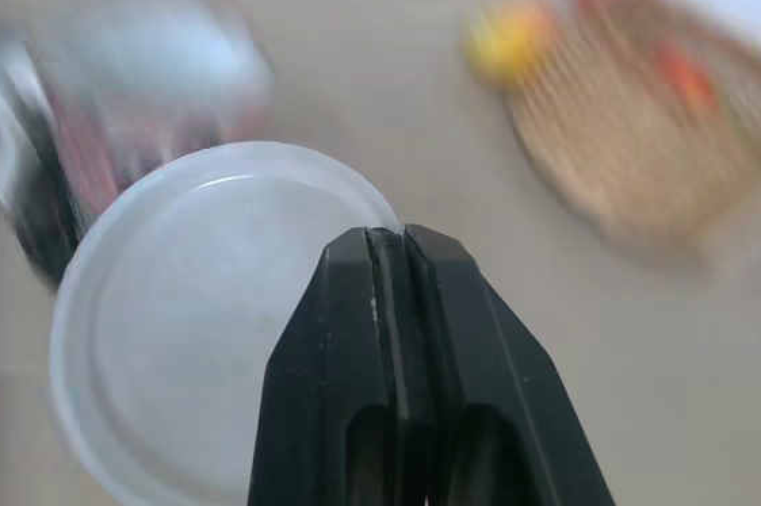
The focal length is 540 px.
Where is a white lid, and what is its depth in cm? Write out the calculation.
Pixel: (187, 279)
Endpoints: (104, 485), (289, 145)
Size in pixels = sqrt((289 - 104)^2 + (485 - 145)^2) = 387 px
Real size: about 7.2 cm
Depth = focal length * real size / size in pixels = 540 * 7.2 / 387 = 10.0 cm
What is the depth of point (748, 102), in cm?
43.0
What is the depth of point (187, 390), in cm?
10.0
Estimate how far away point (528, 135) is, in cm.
40.8
